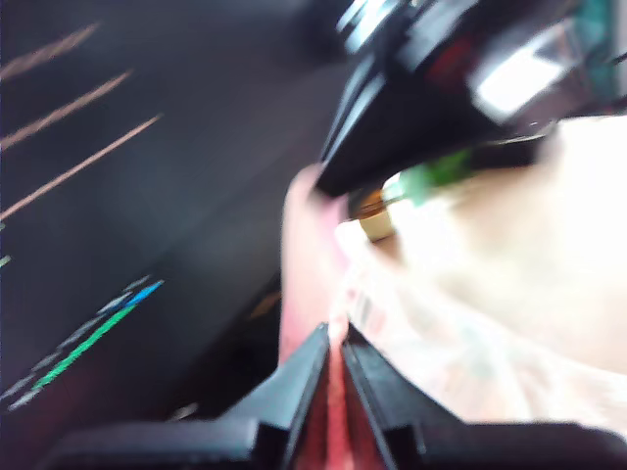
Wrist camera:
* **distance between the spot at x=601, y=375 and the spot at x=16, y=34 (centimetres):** 46.4
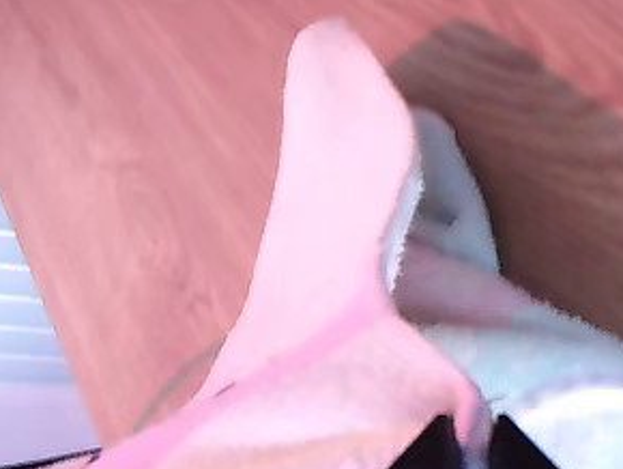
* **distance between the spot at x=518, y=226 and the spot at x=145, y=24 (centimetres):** 28.8
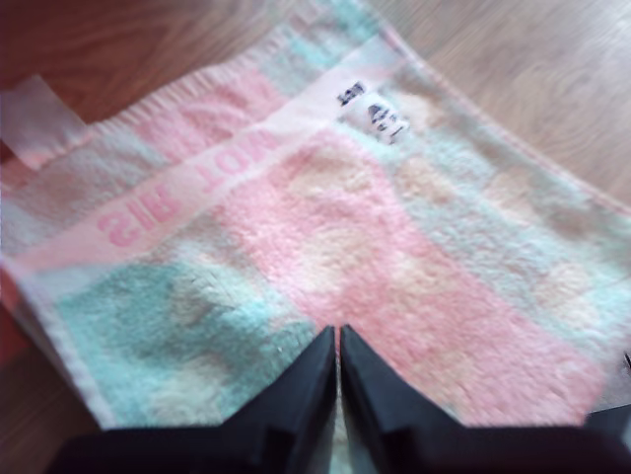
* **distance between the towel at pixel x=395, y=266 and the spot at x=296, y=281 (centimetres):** 4.9
